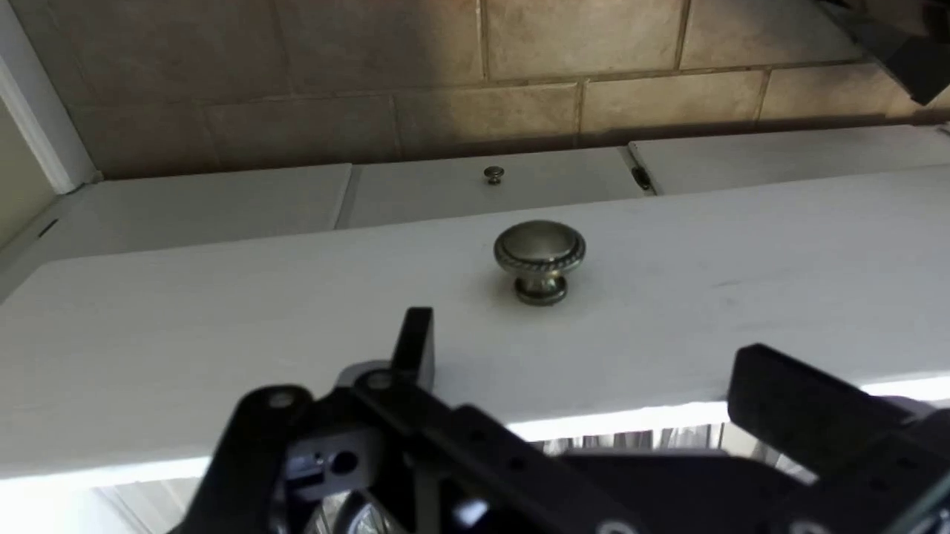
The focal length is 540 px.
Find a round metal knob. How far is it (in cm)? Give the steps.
Position in the image: (539, 247)
Edges: (517, 295), (553, 221)
Apparent size = √((553 - 517)² + (295 - 221)²) = 82 px
True size ≈ 2.7 cm
Depth = focal length · true size / apparent size = 540 · 2.7 / 82 = 17.8 cm
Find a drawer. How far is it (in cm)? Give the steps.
Position in the image: (410, 191)
Edges: (347, 198), (631, 168)
Apparent size = √((631 - 347)² + (198 - 168)²) = 286 px
True size ≈ 41.9 cm
Depth = focal length · true size / apparent size = 540 · 41.9 / 286 = 79.1 cm
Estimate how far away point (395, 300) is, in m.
0.186
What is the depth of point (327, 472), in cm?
11.3
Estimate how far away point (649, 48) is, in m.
0.841
